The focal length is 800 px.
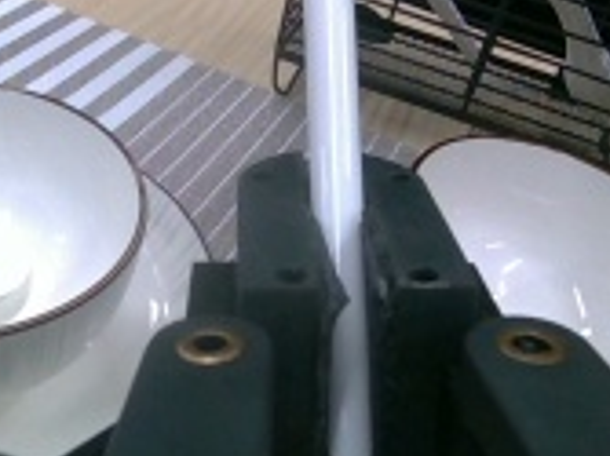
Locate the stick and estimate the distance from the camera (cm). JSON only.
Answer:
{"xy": [326, 9], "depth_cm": 9.9}

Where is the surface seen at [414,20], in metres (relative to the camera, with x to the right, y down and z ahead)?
(0.071, -0.138, 0.520)

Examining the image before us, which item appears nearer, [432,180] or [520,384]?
[520,384]

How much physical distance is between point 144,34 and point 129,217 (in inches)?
9.97

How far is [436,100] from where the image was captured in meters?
0.454

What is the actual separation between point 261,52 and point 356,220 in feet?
1.324

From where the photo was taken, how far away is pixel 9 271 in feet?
0.846

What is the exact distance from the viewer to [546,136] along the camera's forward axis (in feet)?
1.496

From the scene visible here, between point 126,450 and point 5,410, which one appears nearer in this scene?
point 126,450

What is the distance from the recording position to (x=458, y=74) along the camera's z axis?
0.445 meters

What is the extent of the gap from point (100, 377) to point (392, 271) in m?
0.208

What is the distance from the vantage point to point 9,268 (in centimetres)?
25.9

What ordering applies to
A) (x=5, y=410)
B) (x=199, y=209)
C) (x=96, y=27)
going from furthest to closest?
(x=96, y=27) > (x=199, y=209) > (x=5, y=410)

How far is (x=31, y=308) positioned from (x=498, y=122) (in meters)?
0.296

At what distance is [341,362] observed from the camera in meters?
0.089

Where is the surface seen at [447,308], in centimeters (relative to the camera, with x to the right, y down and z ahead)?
(1.4, 0.8, 7.9)

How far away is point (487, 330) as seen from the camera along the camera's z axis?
0.076 m

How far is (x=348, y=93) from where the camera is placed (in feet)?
0.318
